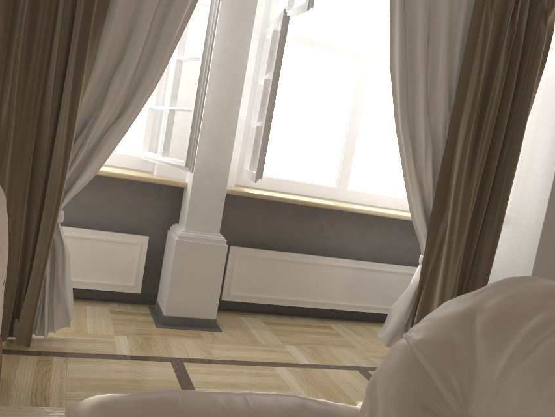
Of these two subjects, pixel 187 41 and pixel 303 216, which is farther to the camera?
pixel 303 216

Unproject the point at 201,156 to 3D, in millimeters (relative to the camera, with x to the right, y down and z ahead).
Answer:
(-421, -286, 3187)

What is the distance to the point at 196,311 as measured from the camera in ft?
10.7

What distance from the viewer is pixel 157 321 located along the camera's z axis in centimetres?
325

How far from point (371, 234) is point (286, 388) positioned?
164 cm

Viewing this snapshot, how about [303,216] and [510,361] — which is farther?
[303,216]

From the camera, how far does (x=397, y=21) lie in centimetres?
306

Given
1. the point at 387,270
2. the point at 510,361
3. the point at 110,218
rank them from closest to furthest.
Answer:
the point at 510,361 < the point at 110,218 < the point at 387,270

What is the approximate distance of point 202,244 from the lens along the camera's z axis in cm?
321

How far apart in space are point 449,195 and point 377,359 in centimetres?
101

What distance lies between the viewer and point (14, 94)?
7.91 ft

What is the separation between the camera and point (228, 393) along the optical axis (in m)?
1.15

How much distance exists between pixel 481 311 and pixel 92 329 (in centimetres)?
235

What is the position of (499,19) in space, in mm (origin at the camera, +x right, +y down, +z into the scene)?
(1208, -1025, 3199)

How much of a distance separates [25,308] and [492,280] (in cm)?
273

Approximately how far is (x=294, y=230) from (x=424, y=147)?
3.46ft

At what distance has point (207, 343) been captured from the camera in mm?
3049

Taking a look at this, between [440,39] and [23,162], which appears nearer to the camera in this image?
[23,162]

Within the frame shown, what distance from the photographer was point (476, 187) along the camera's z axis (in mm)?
3340

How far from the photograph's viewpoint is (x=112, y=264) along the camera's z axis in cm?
336

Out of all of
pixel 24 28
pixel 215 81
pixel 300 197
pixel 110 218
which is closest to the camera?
pixel 24 28

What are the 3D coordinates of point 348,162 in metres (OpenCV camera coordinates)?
(0.49, -0.32, 4.01)

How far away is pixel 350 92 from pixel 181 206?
1458 mm
